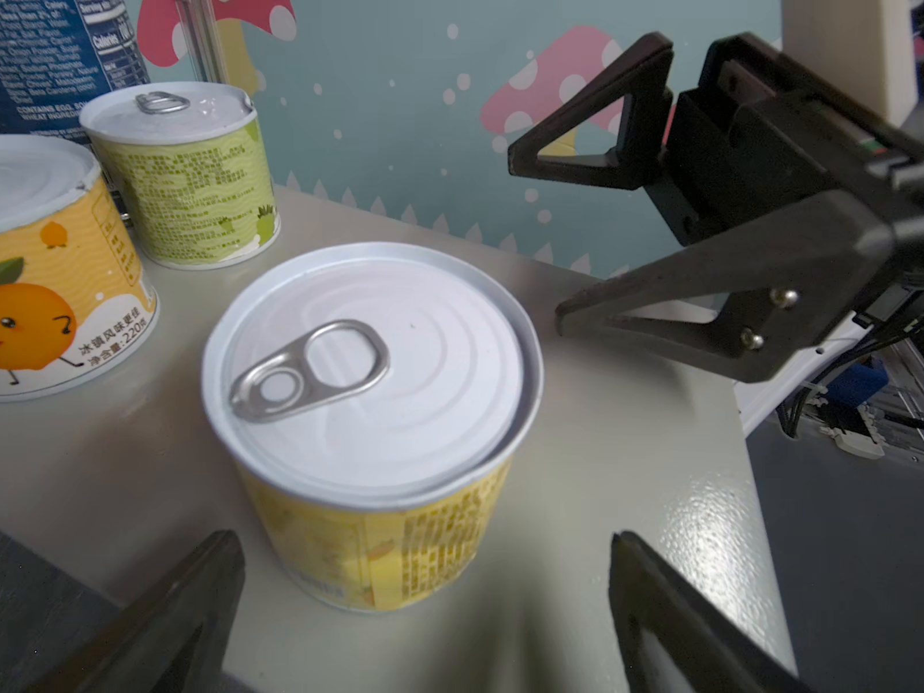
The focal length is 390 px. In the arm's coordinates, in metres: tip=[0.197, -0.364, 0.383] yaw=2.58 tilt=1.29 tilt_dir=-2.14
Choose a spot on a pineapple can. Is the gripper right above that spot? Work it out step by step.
Pineapple can: at (370, 420)
Spot straight below the gripper: (418, 558)
Gap right in the picture ≈ -0.011 m
Gap up in the picture ≈ 0.011 m
Picture right, in the arm's axes = (cos(yaw), sin(yaw)) = (cos(2.58), sin(2.58)) = (-0.846, 0.533)
Picture up, in the arm's axes = (-sin(yaw), cos(yaw)) = (-0.533, -0.846)
Move = gap right × picture right + gap up × picture up = -0.011 × (-0.846, 0.533) + 0.011 × (-0.533, -0.846) = (0.003, -0.015) m
New position = tip + move = (0.197, -0.364) + (0.003, -0.015) = (0.200, -0.379) m
Length of the move = √(0.003² + (-0.015)²) = 0.015 m
Lined up (within 0.02 m)? 0.015 < 0.02, so yes
